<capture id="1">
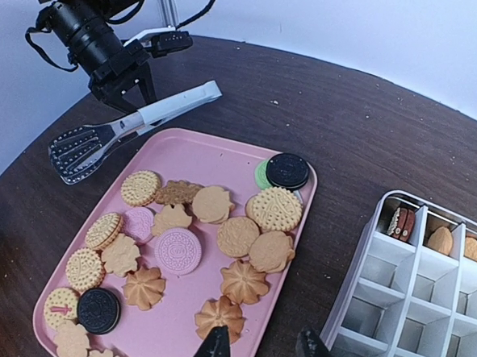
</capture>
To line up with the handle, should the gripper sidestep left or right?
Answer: Left.
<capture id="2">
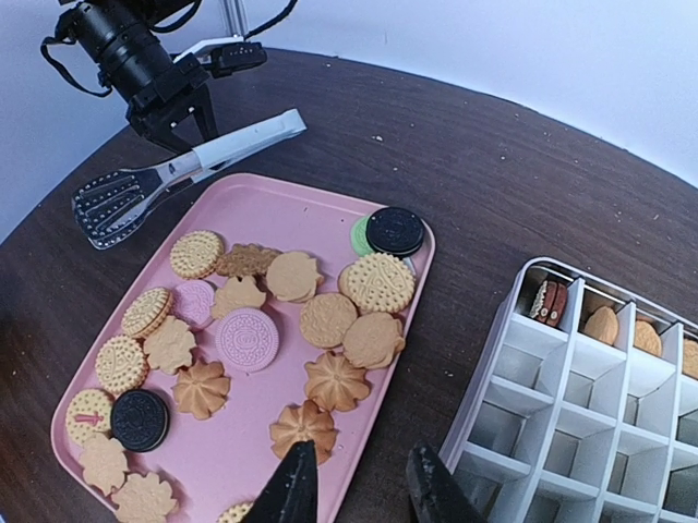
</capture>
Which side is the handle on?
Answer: Left.
